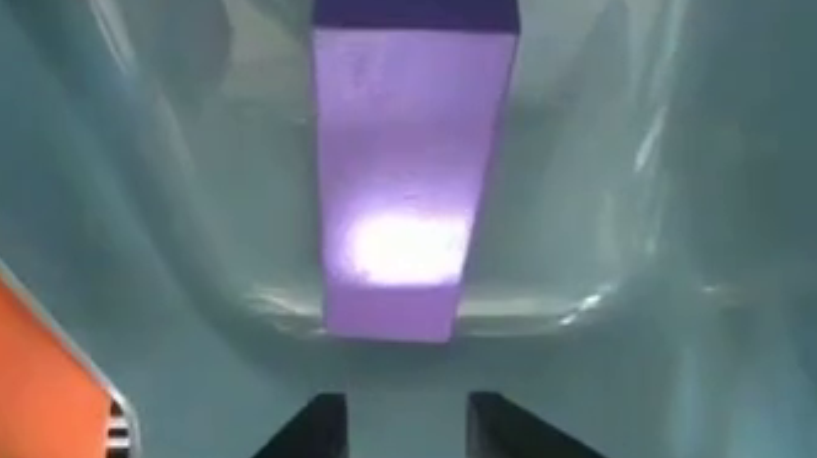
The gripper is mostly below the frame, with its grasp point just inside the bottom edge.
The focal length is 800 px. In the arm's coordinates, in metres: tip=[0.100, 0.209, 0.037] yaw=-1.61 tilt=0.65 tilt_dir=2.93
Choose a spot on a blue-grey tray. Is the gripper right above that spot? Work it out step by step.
Blue-grey tray: at (178, 129)
Going straight down, the gripper lands at: (436, 248)
Gap right in the image ≈ -0.043 m
Gap up in the image ≈ 0.007 m
Image right, in the arm's axes = (cos(yaw), sin(yaw)) = (cos(-1.61), sin(-1.61)) = (-0.039, -0.999)
Image up, in the arm's axes = (-sin(yaw), cos(yaw)) = (0.999, -0.039)
Move = gap right · image right + gap up · image up = -0.043 · (-0.039, -0.999) + 0.007 · (0.999, -0.039) = (0.009, 0.043) m
Target = tip + move = (0.100, 0.209) + (0.009, 0.043) = (0.109, 0.252) m
Distance to move = √(0.009² + 0.043²) = 0.044 m
Lined up (within 0.02 m)? 0.044 ≥ 0.02, so no
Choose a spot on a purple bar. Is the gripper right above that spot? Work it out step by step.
Purple bar: at (409, 141)
Going straight down, the gripper lands at: (436, 248)
Gap right in the image ≈ -0.006 m
Gap up in the image ≈ 0.023 m
Image right, in the arm's axes = (cos(yaw), sin(yaw)) = (cos(-1.61), sin(-1.61)) = (-0.039, -0.999)
Image up, in the arm's axes = (-sin(yaw), cos(yaw)) = (0.999, -0.039)
Move = gap right · image right + gap up · image up = -0.006 · (-0.039, -0.999) + 0.023 · (0.999, -0.039) = (0.023, 0.005) m
Target = tip + move = (0.100, 0.209) + (0.023, 0.005) = (0.123, 0.214) m
Distance to move = √(0.023² + 0.005²) = 0.024 m
Lined up (within 0.02 m)? 0.024 ≥ 0.02, so no
